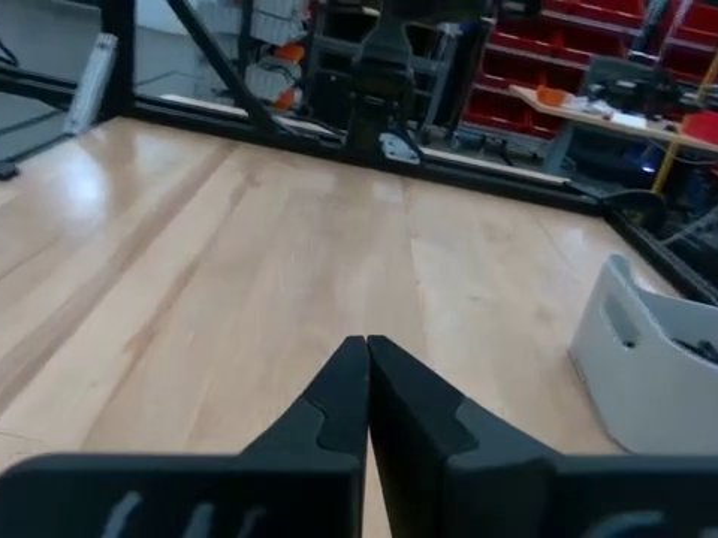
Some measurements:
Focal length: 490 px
Please report the distance between the lens and the spot at (495, 69). Give it in cm. Number only.
=> 362.9
Please report the distance between the lens and the spot at (225, 206). Give it in cm. Number only.
=> 48.1
Please report the distance between the lens and the spot at (121, 45). Give it in cm. Number only.
=> 62.0
Please report the distance between the lens and the spot at (38, 336). Give it in cm. Number only.
=> 27.3
Please report the distance between the lens and the spot at (596, 348). Give it in cm. Number only.
=> 35.8
